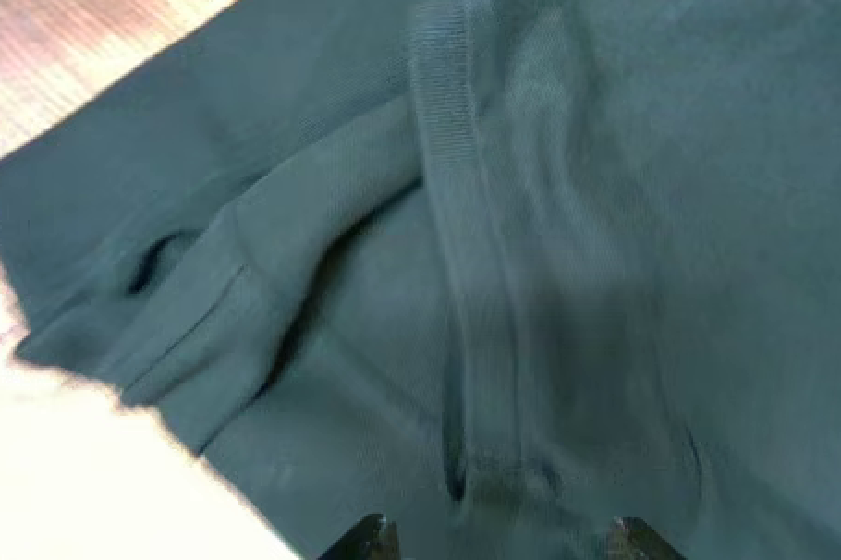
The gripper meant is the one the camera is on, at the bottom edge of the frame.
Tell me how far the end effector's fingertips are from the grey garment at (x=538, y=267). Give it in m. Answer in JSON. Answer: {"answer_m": 0.100}
